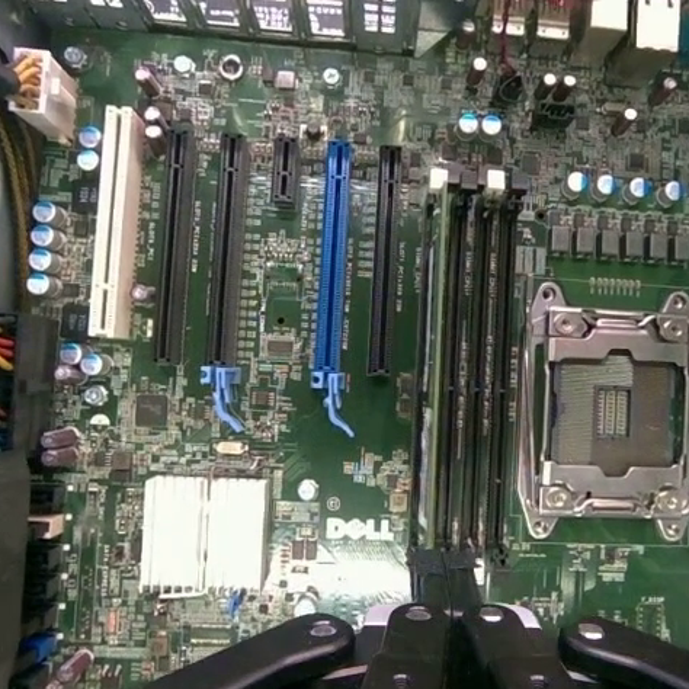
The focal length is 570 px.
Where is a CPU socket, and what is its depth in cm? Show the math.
Pixel: (614, 435)
Edges: (615, 516), (619, 312)
Size in pixels = √((619 − 615)² + (516 − 312)²) = 204 px
True size ≈ 8.4 cm
Depth = focal length × true size / size in pixels = 570 × 8.4 / 204 = 23.5 cm
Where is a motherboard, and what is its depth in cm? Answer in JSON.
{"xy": [384, 305], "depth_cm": 23.0}
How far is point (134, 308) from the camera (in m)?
0.22
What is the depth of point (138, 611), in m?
0.22
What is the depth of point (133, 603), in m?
0.22
